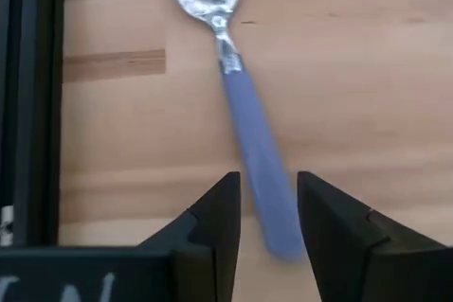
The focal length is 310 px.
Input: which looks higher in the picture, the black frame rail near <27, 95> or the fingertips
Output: the black frame rail near <27, 95>
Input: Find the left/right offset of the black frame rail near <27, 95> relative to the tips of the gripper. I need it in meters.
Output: left: 0.11 m
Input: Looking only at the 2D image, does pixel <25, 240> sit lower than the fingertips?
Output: yes
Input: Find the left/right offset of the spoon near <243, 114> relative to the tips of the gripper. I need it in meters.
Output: left: 0.01 m
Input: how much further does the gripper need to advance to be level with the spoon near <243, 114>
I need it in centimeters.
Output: approx. 4 cm
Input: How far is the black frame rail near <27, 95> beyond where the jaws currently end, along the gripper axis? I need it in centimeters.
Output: approx. 4 cm
